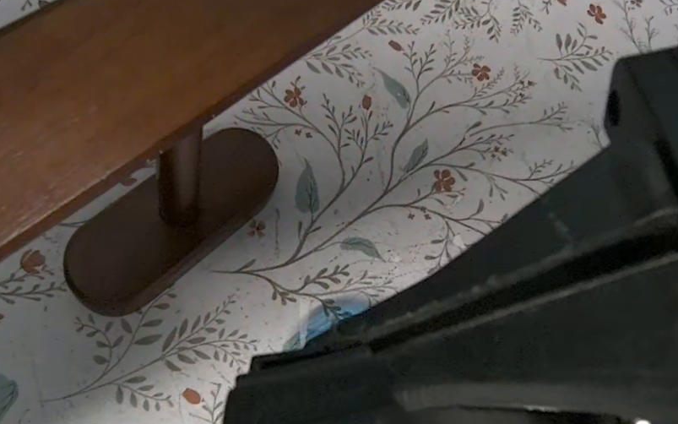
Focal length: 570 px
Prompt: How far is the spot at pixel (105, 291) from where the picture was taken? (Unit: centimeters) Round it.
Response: 27 cm

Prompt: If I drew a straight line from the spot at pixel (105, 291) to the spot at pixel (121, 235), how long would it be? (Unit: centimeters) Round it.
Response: 3 cm

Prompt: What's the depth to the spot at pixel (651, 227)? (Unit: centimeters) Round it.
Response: 10 cm

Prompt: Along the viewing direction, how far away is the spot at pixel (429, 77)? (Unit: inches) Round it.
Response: 16 in

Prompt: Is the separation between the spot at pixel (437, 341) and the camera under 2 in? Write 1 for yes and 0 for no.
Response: 0

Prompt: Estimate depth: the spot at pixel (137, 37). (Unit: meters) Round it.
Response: 0.16 m

